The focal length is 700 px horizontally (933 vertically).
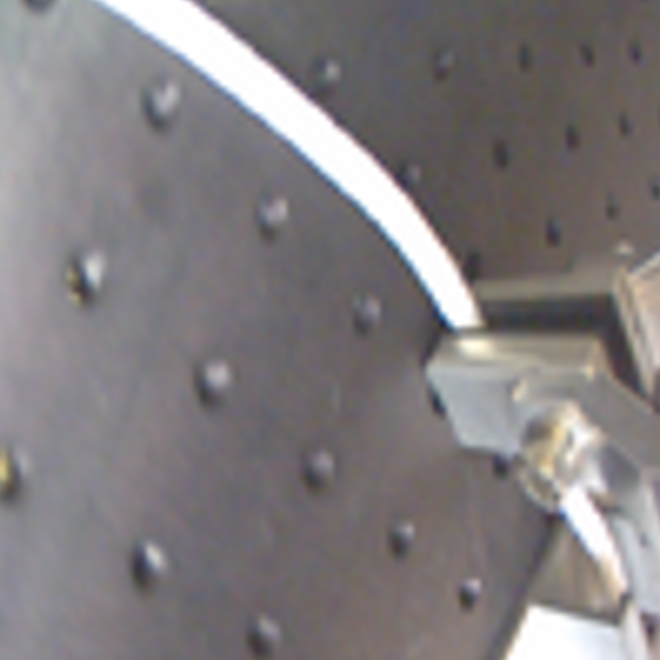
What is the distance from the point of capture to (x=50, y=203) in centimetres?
9.7

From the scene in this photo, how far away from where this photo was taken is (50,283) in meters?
0.097

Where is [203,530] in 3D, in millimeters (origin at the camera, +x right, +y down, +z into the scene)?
(-21, 25, 111)

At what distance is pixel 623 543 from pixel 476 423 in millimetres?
59

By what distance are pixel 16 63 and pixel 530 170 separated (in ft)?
0.411

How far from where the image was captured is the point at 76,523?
3.86 inches

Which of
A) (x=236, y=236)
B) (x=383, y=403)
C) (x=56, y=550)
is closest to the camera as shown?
(x=56, y=550)

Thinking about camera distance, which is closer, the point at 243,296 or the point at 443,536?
the point at 243,296

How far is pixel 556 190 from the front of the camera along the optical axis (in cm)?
18.1

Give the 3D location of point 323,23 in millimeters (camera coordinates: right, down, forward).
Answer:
(-1, -45, 131)

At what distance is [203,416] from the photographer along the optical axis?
11.2 cm

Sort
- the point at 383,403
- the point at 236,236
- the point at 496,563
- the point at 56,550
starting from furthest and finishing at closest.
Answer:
the point at 496,563 > the point at 383,403 > the point at 236,236 > the point at 56,550

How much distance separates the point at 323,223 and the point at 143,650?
2.57 inches

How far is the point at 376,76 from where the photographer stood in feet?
0.459

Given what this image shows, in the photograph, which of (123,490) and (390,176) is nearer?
(123,490)

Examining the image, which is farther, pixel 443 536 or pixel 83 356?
pixel 443 536

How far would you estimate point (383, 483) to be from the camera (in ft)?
0.449

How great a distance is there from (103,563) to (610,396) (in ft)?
0.268

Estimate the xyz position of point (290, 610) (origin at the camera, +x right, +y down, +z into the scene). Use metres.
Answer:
(-0.007, 0.038, 0.122)

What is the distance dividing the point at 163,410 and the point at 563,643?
4.39 inches

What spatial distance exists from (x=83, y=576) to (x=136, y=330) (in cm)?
3.0

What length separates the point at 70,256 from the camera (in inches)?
3.90

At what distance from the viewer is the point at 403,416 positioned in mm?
141
